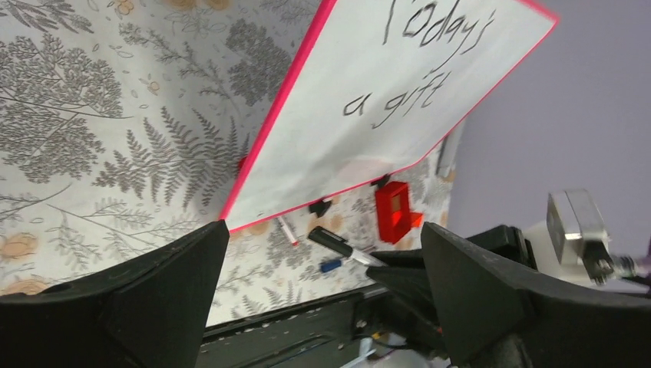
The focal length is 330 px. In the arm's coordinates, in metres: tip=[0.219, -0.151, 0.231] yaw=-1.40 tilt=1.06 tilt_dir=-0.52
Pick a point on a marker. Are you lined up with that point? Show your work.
Marker: pixel (319, 235)
Going straight down, the gripper lands at: (139, 185)
Gap right in the image ~ 0.095 m
Gap up in the image ~ -0.041 m
Image right, in the arm's axes = (cos(yaw), sin(yaw)) = (cos(-1.40), sin(-1.40)) = (0.170, -0.985)
Image up, in the arm's axes = (-sin(yaw), cos(yaw)) = (0.985, 0.170)
Move = gap right * image right + gap up * image up = 0.095 * (0.170, -0.985) + (-0.041) * (0.985, 0.170) = (-0.024, -0.101) m
New position = tip + move = (0.219, -0.151) + (-0.024, -0.101) = (0.195, -0.252) m
Length of the move = sqrt((-0.024)**2 + (-0.101)**2) = 0.104 m
Lined up (within 0.02 m)? 0.104 >= 0.02, so no
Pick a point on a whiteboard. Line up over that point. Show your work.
Whiteboard: pixel (401, 61)
Going straight down, the gripper lands at: (139, 185)
Gap right in the image ~ 0.144 m
Gap up in the image ~ 0.104 m
Image right, in the arm's axes = (cos(yaw), sin(yaw)) = (cos(-1.40), sin(-1.40)) = (0.170, -0.985)
Image up, in the arm's axes = (-sin(yaw), cos(yaw)) = (0.985, 0.170)
Move = gap right * image right + gap up * image up = 0.144 * (0.170, -0.985) + 0.104 * (0.985, 0.170) = (0.127, -0.124) m
New position = tip + move = (0.219, -0.151) + (0.127, -0.124) = (0.346, -0.275) m
Length of the move = sqrt(0.127**2 + (-0.124)**2) = 0.177 m
Lined up before moving (within 0.02 m)? 0.177 >= 0.02, so no
